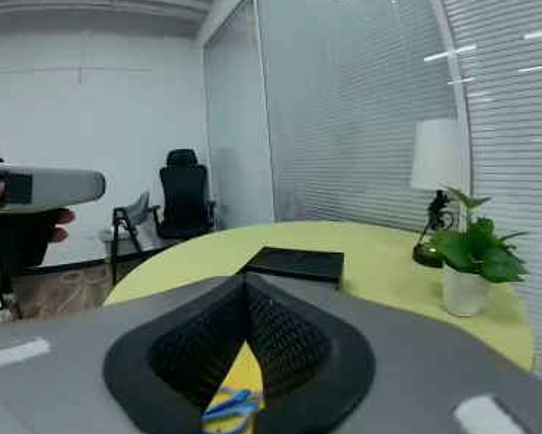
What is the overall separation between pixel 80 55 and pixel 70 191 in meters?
2.733

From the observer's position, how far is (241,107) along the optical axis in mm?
1593

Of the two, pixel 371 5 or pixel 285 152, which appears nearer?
pixel 371 5

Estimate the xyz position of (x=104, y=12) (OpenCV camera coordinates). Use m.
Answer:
(-1.856, -2.174, 1.380)

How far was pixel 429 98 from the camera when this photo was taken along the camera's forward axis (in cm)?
64.4

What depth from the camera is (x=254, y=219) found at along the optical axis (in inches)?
69.56

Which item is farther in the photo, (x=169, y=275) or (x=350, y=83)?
(x=350, y=83)

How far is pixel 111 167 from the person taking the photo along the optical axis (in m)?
1.907

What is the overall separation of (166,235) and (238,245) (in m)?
1.347

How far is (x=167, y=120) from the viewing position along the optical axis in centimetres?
210.2

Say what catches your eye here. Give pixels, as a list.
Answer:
- scissors (232, 411)

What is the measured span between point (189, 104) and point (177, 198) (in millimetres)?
1090

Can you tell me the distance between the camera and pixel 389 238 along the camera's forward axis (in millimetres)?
777

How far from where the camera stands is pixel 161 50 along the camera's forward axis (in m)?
1.864

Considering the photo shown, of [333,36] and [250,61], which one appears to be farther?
[250,61]

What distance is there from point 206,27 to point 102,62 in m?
1.215

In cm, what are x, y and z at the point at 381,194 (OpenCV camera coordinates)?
(46.9, -8.1, 90.9)

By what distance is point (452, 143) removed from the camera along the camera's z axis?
0.453 m
